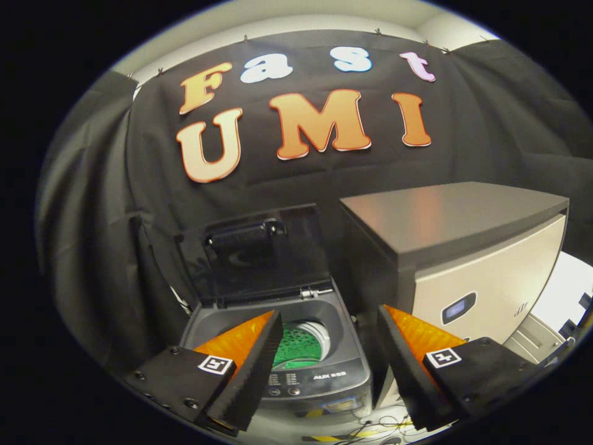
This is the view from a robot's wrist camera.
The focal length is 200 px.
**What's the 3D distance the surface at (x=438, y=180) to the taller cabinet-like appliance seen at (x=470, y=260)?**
Roughly 0.722 m

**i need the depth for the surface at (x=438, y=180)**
Roughly 0.686 m

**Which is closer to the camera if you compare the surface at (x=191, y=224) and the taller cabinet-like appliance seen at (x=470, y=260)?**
The taller cabinet-like appliance seen at (x=470, y=260)

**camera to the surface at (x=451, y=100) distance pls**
Roughly 0.581 m

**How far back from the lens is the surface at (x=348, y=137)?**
Roughly 0.666 m

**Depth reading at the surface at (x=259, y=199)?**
Roughly 0.728 m

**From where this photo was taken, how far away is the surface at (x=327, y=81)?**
Roughly 0.611 m

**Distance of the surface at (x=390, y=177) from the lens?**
Roughly 0.695 m

